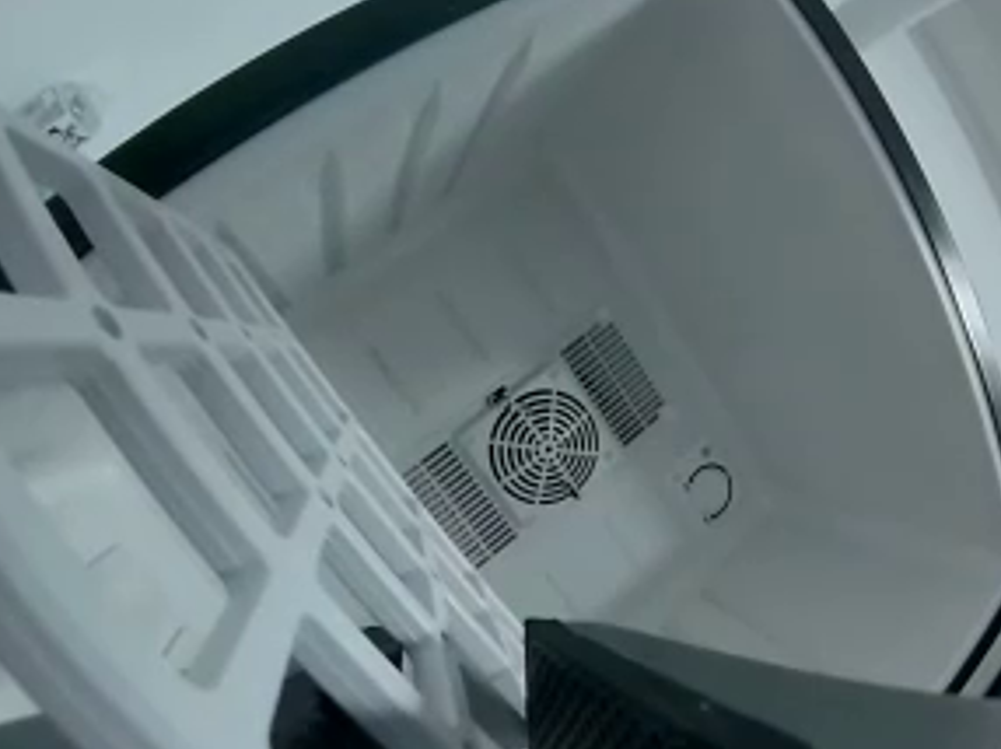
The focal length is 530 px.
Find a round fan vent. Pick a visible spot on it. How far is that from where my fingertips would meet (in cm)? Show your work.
Where the fingertips would meet: at (492, 596), depth: about 11.0 cm
Round fan vent: at (544, 442), depth: about 36.4 cm
Ahead = object depth - fingertip depth = 36.4 - 11.0 = 25.4 cm
Right of the fingertips: about 5.4 cm
Down from the fingertips: about 0.9 cm
Straight-line distance = sqrt(ahead^2 + right^2 + down^2) = sqrt(25.4^2 + 5.4^2 + 0.9^2) = 26.0 cm
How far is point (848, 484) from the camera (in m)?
0.306
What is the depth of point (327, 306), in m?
0.339
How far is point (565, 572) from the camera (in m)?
0.367
